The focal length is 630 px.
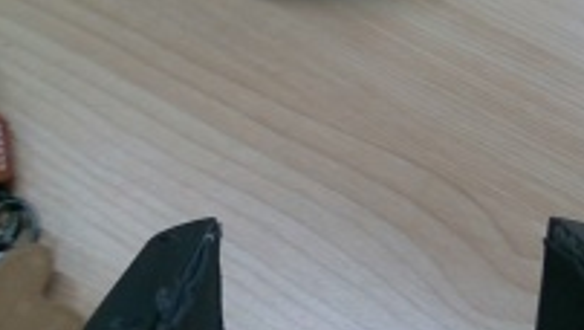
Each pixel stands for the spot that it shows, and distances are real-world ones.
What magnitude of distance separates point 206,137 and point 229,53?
4.1 centimetres

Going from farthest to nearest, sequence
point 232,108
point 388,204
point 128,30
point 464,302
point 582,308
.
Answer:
point 128,30
point 232,108
point 388,204
point 464,302
point 582,308

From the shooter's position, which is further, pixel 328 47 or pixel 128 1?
pixel 128 1

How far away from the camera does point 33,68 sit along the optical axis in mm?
259

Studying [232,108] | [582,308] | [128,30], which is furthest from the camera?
[128,30]

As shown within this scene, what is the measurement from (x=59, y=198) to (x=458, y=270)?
0.14 meters

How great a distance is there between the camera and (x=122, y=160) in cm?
23.1

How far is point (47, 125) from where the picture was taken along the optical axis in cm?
24.2

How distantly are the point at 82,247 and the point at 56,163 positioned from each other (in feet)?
0.12

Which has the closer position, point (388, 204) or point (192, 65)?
point (388, 204)

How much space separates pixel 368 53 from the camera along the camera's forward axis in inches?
9.92

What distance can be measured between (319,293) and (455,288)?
0.142ft

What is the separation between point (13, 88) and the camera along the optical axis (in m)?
0.25

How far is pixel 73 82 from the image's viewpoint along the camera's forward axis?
25.3cm

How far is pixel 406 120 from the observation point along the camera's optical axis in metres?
0.23

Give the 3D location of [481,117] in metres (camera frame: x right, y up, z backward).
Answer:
(0.070, 0.017, -0.231)

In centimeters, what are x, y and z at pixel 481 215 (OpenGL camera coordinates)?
(6.4, -1.7, -20.9)

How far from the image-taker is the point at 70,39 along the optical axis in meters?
0.27

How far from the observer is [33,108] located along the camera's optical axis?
0.25 m

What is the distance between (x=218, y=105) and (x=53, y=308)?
3.69 inches

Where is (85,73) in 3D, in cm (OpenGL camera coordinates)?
(-8.0, 3.5, -25.5)

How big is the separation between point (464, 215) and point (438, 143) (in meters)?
0.03

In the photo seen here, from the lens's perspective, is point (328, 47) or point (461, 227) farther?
point (328, 47)
